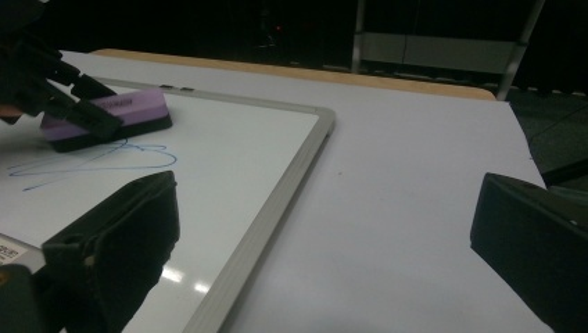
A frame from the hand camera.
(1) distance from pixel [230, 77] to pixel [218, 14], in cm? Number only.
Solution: 130.5
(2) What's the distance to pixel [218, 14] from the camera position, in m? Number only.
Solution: 1.550
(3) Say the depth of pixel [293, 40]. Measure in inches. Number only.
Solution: 76.0
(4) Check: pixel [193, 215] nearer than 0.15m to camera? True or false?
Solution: false
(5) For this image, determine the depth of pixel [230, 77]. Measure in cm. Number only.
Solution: 45.6
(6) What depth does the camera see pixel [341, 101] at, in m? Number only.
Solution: 0.375
